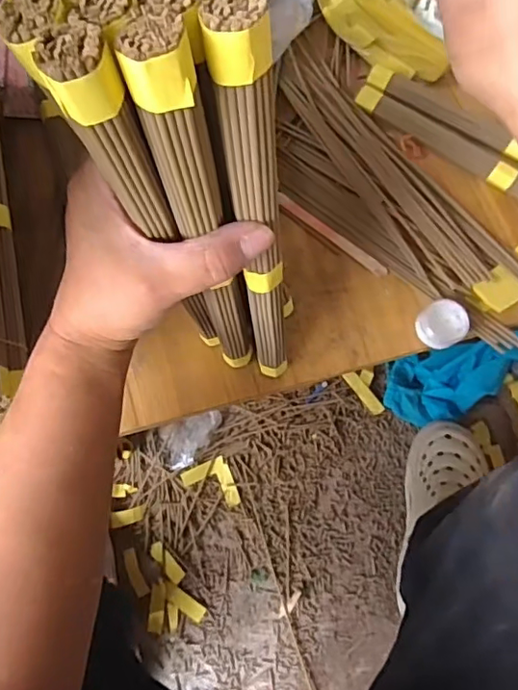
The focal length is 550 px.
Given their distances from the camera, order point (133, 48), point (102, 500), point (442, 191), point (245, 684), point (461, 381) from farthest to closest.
point (461, 381)
point (245, 684)
point (442, 191)
point (102, 500)
point (133, 48)

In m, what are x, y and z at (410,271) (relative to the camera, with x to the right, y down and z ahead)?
(0.131, -0.064, 0.479)

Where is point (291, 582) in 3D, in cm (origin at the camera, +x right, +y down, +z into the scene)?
(4.4, 33.3, 80.0)

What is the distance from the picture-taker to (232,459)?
84.0cm

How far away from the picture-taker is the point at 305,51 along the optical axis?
0.538 meters

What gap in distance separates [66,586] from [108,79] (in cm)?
24.4

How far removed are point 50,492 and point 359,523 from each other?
0.634 metres

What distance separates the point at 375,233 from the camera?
48.6cm

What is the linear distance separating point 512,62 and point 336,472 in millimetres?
671

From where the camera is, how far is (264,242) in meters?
0.255

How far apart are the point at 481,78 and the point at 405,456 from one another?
26.31 inches

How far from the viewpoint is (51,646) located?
10.89 inches

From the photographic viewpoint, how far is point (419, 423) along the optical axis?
883 mm

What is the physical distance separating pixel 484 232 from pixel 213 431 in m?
0.499

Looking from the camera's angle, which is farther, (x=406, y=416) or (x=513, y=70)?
(x=406, y=416)

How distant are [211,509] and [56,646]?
0.548m

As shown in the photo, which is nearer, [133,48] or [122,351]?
[133,48]

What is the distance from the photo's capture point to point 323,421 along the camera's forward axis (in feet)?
2.851

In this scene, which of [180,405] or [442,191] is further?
[442,191]

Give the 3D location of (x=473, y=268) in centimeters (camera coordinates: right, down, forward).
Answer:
(18.5, -6.7, 48.1)

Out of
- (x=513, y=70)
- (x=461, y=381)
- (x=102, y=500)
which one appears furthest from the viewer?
(x=461, y=381)

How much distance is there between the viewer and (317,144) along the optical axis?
19.80 inches

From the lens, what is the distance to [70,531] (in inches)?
11.30
